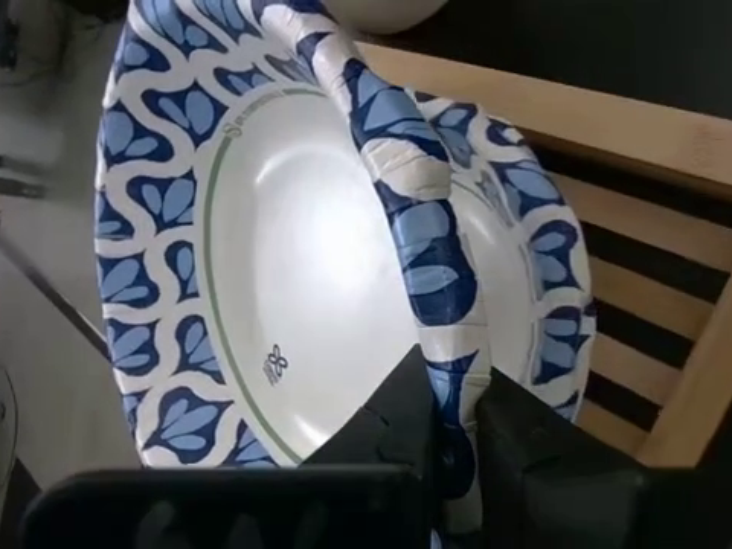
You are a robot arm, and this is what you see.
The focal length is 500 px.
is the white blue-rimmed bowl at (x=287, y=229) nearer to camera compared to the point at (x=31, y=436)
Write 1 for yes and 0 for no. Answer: 1
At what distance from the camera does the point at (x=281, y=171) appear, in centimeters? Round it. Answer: 18
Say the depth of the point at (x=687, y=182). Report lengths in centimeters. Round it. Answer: 16
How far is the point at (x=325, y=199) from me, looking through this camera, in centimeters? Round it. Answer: 17
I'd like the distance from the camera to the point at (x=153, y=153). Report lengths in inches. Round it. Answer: 7
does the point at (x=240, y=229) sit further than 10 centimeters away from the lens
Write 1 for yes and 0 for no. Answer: 1
